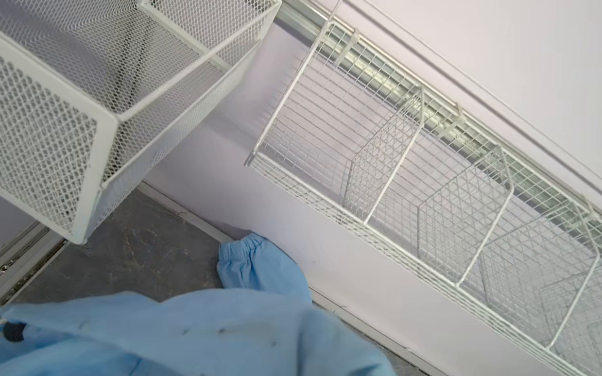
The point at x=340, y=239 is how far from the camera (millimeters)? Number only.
565
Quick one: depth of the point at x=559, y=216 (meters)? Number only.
0.423
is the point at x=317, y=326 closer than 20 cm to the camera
Yes
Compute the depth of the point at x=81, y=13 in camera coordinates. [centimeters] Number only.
28.4
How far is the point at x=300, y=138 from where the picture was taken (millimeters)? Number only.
467
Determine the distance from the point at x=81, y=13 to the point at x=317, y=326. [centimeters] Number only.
33.8
